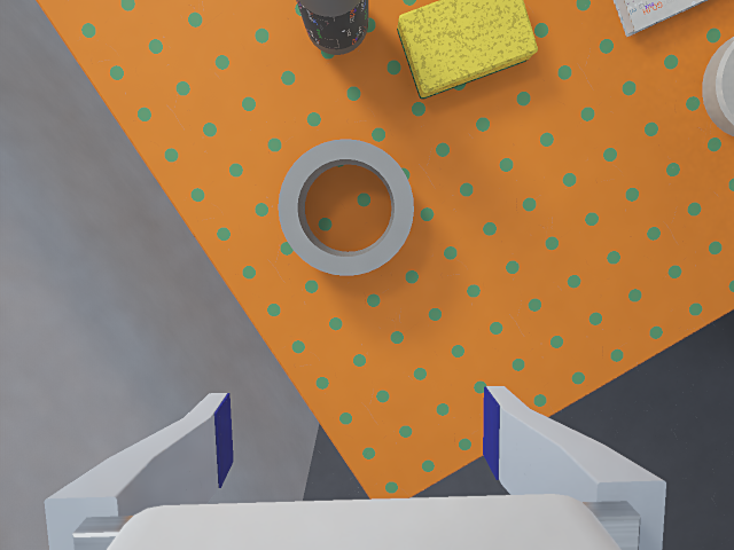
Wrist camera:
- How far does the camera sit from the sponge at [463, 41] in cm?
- 40.2 centimeters
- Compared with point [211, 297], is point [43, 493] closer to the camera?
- yes
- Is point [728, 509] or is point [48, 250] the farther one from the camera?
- point [728, 509]
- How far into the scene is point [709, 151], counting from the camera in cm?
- 44.1 centimeters
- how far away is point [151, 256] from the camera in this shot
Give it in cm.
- 63.7 centimeters
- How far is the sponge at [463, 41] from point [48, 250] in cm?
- 39.7 centimeters
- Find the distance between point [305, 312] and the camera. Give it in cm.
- 45.8 centimeters
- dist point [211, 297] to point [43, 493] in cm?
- 44.2 centimeters
